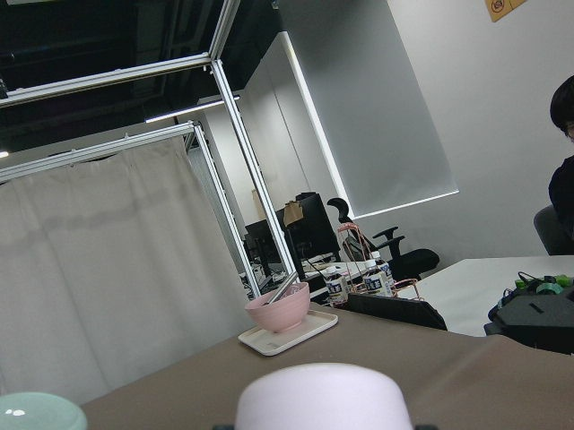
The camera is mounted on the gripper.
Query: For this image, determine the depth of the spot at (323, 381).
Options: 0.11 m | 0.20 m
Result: 0.11 m
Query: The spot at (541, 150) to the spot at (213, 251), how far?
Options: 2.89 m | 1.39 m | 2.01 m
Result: 2.01 m
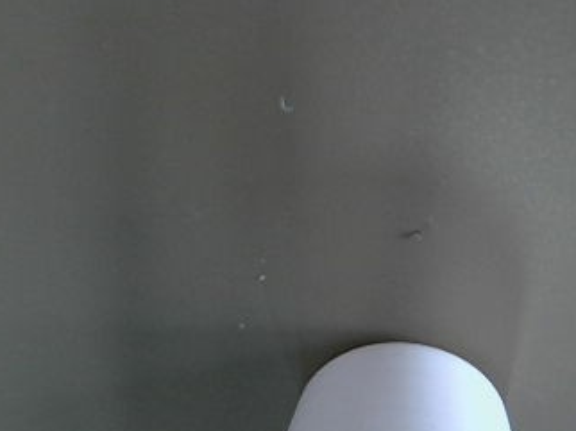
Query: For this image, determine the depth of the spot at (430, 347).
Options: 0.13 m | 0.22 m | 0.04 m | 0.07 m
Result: 0.22 m
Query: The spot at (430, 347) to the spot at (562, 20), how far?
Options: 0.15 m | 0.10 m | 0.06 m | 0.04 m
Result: 0.10 m
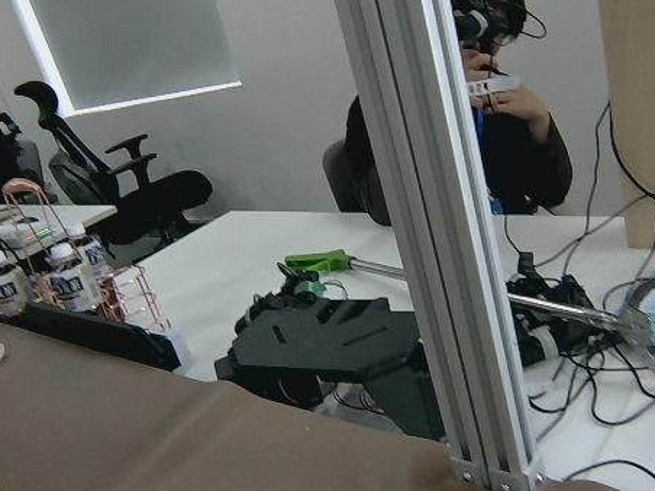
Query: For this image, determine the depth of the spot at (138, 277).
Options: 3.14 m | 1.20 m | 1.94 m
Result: 1.20 m
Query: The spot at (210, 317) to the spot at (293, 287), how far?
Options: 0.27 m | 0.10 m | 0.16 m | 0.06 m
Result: 0.27 m
